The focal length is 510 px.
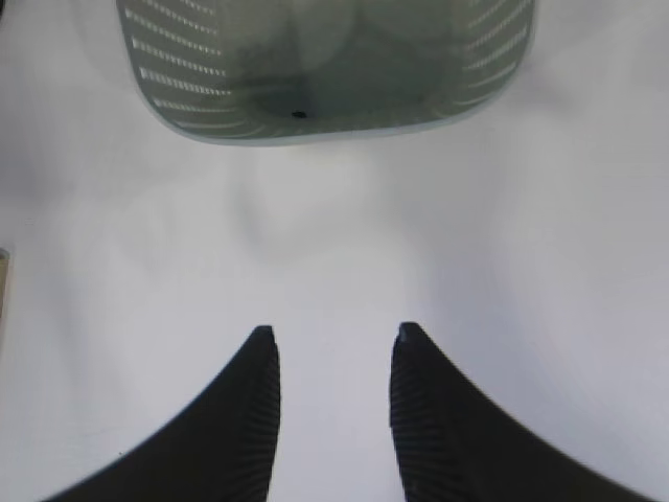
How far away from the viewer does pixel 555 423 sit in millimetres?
275

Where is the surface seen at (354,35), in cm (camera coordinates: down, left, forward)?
(-10.3, -1.0, 27.0)

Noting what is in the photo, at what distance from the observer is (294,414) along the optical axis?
291mm

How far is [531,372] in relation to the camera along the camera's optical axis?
27.4 cm

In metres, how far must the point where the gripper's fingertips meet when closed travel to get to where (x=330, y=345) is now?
0.169

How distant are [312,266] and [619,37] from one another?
194 millimetres

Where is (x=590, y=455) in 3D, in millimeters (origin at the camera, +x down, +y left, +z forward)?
(119, -134, 274)

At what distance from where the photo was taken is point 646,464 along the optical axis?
0.891ft

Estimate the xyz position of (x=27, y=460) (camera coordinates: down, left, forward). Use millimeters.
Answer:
(139, 187, 313)

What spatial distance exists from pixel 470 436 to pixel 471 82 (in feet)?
0.646

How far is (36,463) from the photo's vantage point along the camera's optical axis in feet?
1.024

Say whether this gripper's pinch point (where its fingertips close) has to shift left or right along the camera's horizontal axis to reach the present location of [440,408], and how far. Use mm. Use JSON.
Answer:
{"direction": "right", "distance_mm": 18}

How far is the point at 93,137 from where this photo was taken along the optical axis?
0.959 ft

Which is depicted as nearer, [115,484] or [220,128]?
[115,484]

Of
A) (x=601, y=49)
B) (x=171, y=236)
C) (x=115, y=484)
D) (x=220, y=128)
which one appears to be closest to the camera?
(x=115, y=484)

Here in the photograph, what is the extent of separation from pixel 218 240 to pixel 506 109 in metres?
0.169

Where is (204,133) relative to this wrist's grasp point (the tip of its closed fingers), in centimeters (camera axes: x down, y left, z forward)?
(-6.4, 5.1, 8.0)

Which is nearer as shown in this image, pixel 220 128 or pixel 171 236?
pixel 220 128

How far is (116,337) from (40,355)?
0.050 metres

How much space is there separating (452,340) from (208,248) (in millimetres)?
144

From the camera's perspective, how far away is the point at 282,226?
284mm

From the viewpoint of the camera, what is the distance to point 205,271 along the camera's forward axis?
0.291 metres

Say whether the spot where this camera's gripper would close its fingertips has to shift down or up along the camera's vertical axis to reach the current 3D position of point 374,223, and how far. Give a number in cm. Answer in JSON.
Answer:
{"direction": "up", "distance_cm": 3.0}

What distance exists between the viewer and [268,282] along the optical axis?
28.7 cm

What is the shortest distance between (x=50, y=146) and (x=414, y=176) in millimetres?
207

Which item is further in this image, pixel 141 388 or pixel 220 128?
pixel 141 388

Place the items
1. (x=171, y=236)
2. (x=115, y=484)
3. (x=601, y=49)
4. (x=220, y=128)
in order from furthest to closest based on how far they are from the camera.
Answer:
(x=171, y=236), (x=601, y=49), (x=220, y=128), (x=115, y=484)
